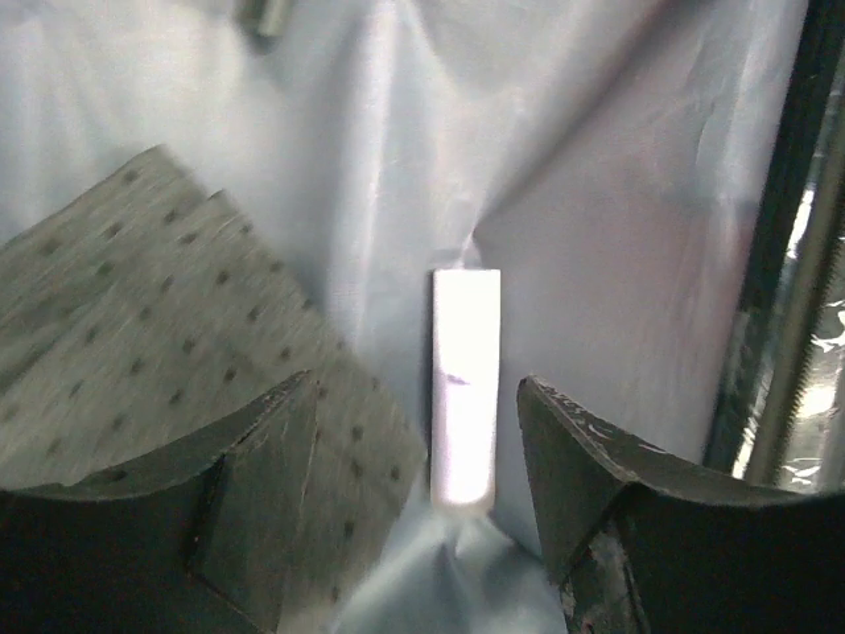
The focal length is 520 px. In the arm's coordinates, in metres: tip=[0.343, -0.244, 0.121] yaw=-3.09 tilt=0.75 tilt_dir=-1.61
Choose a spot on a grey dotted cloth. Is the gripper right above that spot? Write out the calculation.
Grey dotted cloth: pixel (145, 304)
Going straight down, the gripper lands at: (401, 340)
Error right in the picture ~ -0.104 m
Error up in the picture ~ 0.018 m
Picture right, in the arm's axes = (cos(yaw), sin(yaw)) = (cos(-3.09), sin(-3.09)) = (-0.999, -0.052)
Picture up, in the arm's axes = (-sin(yaw), cos(yaw)) = (0.052, -0.999)
Move = error right * picture right + error up * picture up = -0.104 * (-0.999, -0.052) + 0.018 * (0.052, -0.999) = (0.105, -0.013) m
New position = tip + move = (0.343, -0.244) + (0.105, -0.013) = (0.448, -0.257) m
Length of the move = sqrt(0.105**2 + (-0.013)**2) = 0.106 m
Lined up (within 0.02 m)? 0.106 >= 0.02, so no
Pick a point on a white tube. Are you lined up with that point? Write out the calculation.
White tube: pixel (465, 383)
Going straight down, the gripper lands at: (401, 340)
Error right in the picture ~ 0.029 m
Error up in the picture ~ -0.020 m
Picture right, in the arm's axes = (cos(yaw), sin(yaw)) = (cos(-3.09), sin(-3.09)) = (-0.999, -0.052)
Picture up, in the arm's axes = (-sin(yaw), cos(yaw)) = (0.052, -0.999)
Move = error right * picture right + error up * picture up = 0.029 * (-0.999, -0.052) + (-0.020) * (0.052, -0.999) = (-0.030, 0.018) m
New position = tip + move = (0.343, -0.244) + (-0.030, 0.018) = (0.313, -0.226) m
Length of the move = sqrt((-0.030)**2 + 0.018**2) = 0.035 m
Lined up (within 0.02 m)? 0.035 >= 0.02, so no
